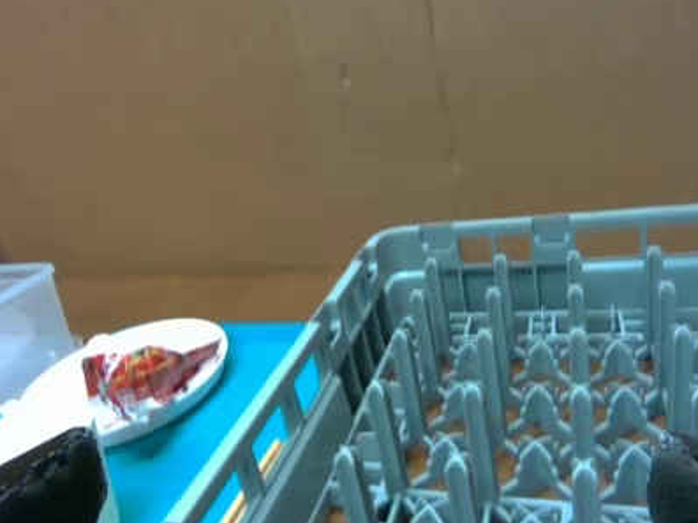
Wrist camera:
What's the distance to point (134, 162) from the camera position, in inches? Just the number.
30.4
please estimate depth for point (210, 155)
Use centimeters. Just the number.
71.8
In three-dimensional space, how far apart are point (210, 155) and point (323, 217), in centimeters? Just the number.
16.4
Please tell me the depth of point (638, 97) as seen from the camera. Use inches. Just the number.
20.0
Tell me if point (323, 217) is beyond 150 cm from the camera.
No
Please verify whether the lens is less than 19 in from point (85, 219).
No
